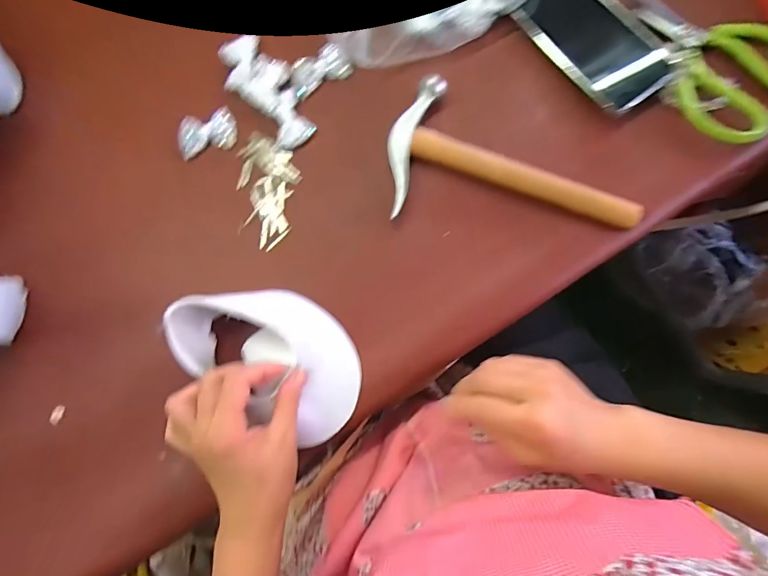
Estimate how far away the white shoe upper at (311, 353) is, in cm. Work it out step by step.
Edge pixels: (172, 302), (349, 420)
Actual size ≈ 19.2 cm
Size in pixels = √((349 - 172)² + (420 - 302)²) = 213 px
Focal length ≈ 400 px
Depth = focal length × actual size / size in pixels = 400 × 19.2 / 213 = 36.1 cm
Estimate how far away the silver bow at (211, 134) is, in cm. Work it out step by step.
Edge pixels: (177, 141), (236, 124)
Actual size ≈ 6.4 cm
Size in pixels = √((236 - 177)² + (141 - 124)²) = 61 px
Depth = focal length × actual size / size in pixels = 400 × 6.4 / 61 = 42.0 cm
